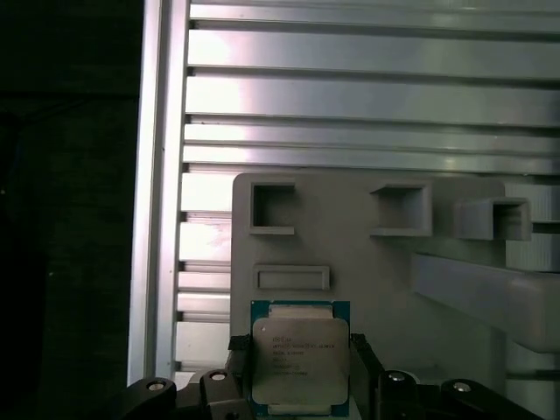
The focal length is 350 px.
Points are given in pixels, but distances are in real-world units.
How distant is point (55, 101) from point (442, 17)?
=> I'd say 45.7 inches.
Please estimate how far point (338, 340) lies from point (509, 261).
=> It comes to 8.2 inches.
Who is nearer to the camera, point (338, 340) or point (509, 261)?
=> That would be point (338, 340).
Is point (285, 94) or point (17, 35) the nearer one?
=> That's point (285, 94).
Between point (335, 233) and point (17, 35), what's the distance?
=> I get 54.3 inches.
Would you say point (55, 101) is behind point (442, 17), depth-wise, from the camera's view?
=> Yep.
Depth to point (335, 233), please.
=> Close to 10.7 inches.
